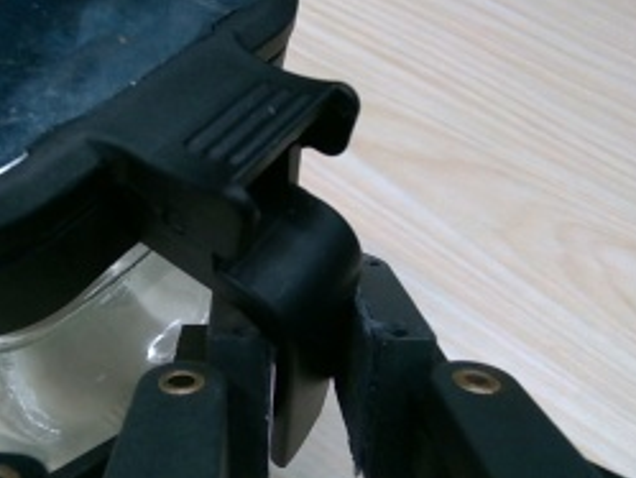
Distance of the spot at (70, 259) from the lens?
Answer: 2.8 in
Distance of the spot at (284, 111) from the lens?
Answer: 3.0 in
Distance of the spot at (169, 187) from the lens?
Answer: 2.7 in
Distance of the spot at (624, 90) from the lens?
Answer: 9.8 in
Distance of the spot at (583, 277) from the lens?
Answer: 7.3 in
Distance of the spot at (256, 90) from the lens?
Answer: 3.0 in
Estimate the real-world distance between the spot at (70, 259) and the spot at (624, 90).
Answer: 9.8 in
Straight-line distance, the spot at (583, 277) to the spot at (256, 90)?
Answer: 5.8 in
